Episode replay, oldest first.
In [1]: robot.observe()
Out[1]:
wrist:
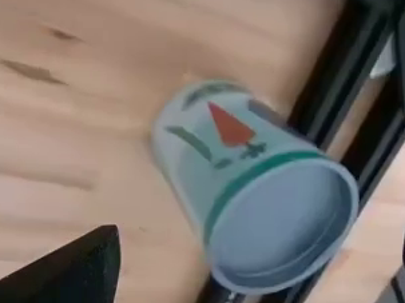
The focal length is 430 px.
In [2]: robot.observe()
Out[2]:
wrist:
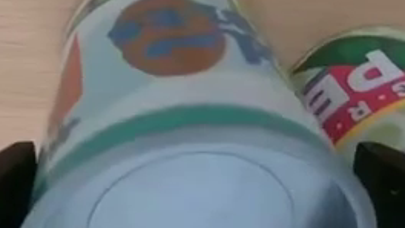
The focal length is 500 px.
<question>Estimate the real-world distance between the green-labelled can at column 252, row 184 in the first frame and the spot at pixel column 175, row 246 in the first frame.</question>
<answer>~12.8 cm</answer>
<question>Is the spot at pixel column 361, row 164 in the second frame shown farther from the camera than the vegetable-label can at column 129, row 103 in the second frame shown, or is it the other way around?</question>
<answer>Looks like the spot at pixel column 361, row 164 in the second frame shown.</answer>
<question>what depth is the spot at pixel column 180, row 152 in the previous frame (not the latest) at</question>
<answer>Somewhere near 18.7 cm.</answer>
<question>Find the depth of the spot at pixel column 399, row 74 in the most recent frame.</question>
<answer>It's 14.2 cm away.</answer>
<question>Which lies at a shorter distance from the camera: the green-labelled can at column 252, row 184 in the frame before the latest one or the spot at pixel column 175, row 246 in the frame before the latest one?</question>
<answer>The green-labelled can at column 252, row 184 in the frame before the latest one is closer to the camera.</answer>
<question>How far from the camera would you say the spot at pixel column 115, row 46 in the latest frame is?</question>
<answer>That's 10.7 cm.</answer>
